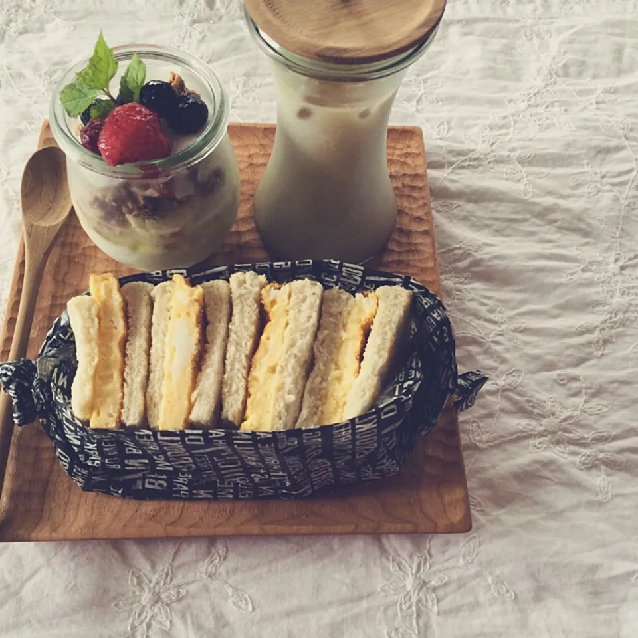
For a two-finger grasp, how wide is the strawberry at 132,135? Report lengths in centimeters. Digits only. 2.5
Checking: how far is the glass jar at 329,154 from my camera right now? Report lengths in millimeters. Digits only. 428
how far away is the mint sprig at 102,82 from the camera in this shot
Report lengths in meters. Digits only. 0.399
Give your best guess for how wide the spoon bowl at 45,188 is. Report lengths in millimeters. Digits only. 22
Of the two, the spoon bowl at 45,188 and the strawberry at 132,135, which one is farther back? spoon bowl
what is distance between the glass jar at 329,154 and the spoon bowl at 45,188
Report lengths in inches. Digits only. 5.7
